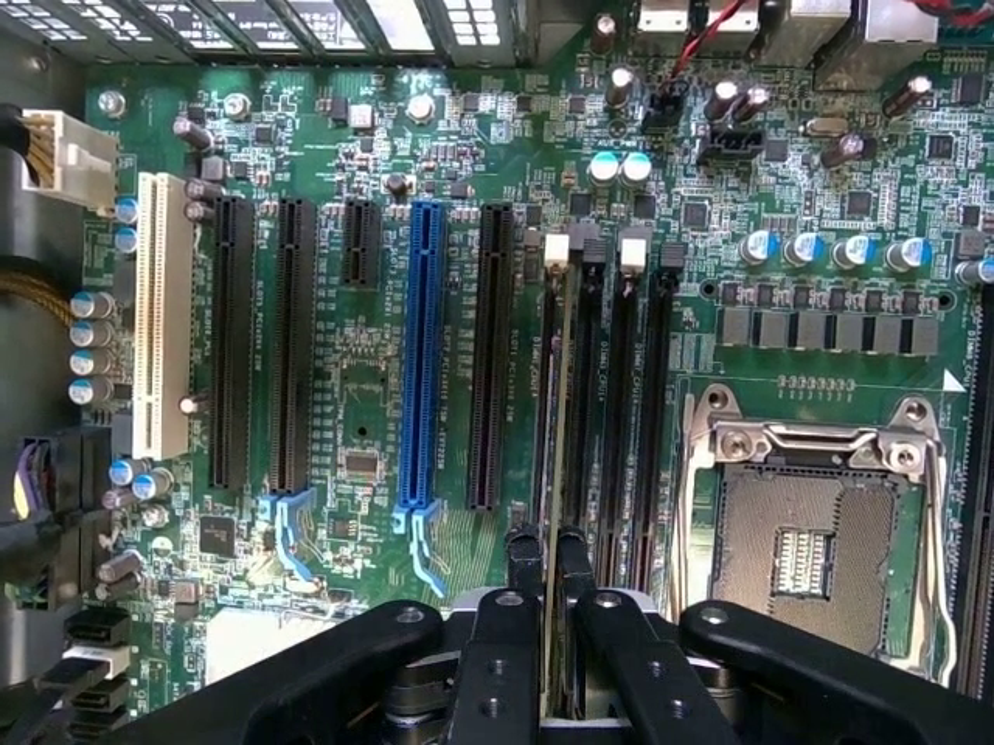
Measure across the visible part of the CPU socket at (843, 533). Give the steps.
Actual size ≈ 7.5 cm
Edges: (675, 524), (943, 539)
Size in pixels = √((943 - 675)² + (539 - 524)²) = 268 px
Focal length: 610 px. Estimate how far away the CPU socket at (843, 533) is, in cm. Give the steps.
Depth = focal length × actual size / size in pixels = 610 × 7.5 / 268 = 17.1 cm
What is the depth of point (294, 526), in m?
0.18
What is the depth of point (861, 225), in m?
0.17
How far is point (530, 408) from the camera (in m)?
0.18
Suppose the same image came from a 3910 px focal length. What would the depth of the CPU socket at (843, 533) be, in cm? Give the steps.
Depth = focal length × actual size / size in pixels = 3910 × 7.5 / 268 = 109.4 cm
